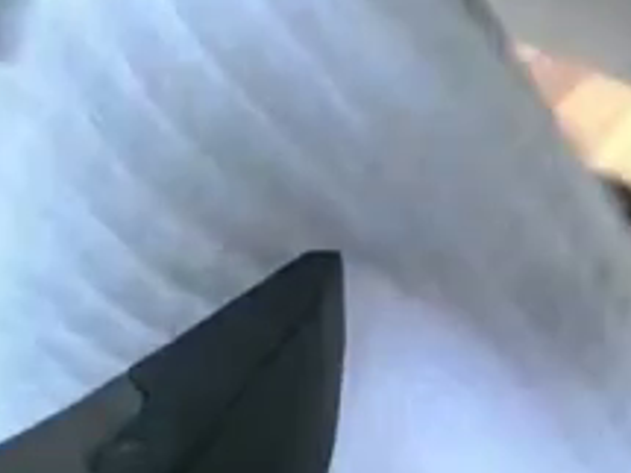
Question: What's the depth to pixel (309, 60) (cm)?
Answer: About 10.6 cm.

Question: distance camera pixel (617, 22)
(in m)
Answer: About 2.380 m.

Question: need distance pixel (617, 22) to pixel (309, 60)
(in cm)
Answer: About 246.6 cm.

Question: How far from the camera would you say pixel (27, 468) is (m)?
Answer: About 0.068 m.

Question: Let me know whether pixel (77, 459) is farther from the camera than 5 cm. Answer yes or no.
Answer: Yes.

